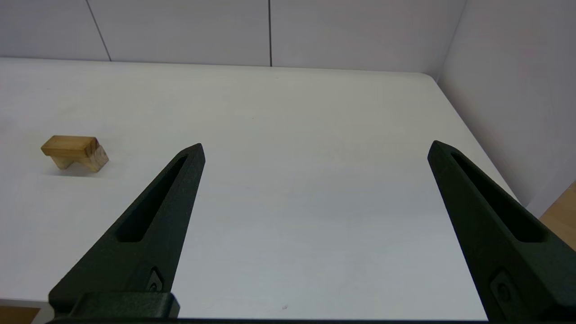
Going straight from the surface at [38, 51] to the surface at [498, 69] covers 0.973 meters.
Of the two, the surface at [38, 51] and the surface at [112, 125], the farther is the surface at [38, 51].
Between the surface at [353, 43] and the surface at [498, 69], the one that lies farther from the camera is the surface at [353, 43].
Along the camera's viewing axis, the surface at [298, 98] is 0.566 meters out.
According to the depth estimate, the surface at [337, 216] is 0.355 meters from the camera.
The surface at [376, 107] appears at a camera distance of 0.553 meters.
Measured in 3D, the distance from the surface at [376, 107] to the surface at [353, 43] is 0.164 meters.
